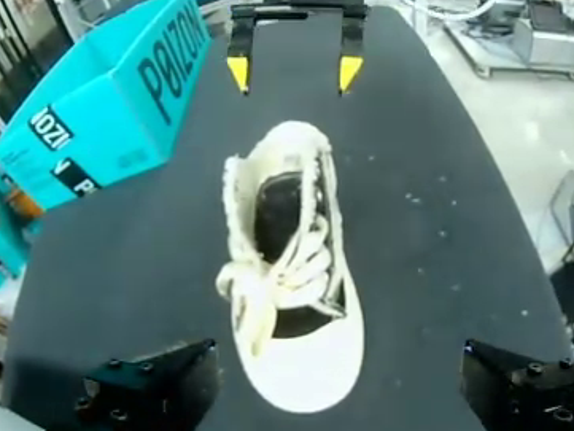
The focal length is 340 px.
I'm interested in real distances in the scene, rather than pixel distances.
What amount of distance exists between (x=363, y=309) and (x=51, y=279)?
0.42m

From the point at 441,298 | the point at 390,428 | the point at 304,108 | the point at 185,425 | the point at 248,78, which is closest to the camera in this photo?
the point at 185,425

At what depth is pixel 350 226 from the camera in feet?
1.01

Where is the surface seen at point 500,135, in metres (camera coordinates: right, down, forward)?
(0.933, -0.371, 1.253)

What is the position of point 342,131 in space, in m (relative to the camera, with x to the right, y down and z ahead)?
(0.064, -0.101, 0.388)

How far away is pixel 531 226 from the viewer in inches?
35.27

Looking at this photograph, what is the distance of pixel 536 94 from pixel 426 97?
159.3 centimetres

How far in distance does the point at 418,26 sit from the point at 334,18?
851 millimetres

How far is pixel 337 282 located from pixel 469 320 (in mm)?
118

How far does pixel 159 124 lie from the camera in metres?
0.42

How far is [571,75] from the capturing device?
4.522ft

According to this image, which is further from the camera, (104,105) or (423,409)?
(104,105)

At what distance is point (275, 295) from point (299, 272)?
0.81 inches

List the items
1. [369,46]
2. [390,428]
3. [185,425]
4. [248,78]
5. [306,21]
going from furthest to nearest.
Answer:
[306,21]
[369,46]
[248,78]
[390,428]
[185,425]

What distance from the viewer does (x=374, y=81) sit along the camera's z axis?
43.6cm

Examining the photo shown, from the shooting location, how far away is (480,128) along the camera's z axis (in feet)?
4.28

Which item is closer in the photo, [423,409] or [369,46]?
[423,409]

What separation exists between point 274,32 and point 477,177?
52.0cm

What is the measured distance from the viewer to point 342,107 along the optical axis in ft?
1.36

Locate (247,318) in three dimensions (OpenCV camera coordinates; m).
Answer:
(-0.026, 0.065, 0.206)

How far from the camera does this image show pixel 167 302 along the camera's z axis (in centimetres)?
31.4

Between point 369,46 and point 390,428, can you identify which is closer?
point 390,428

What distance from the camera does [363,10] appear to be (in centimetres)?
27.6
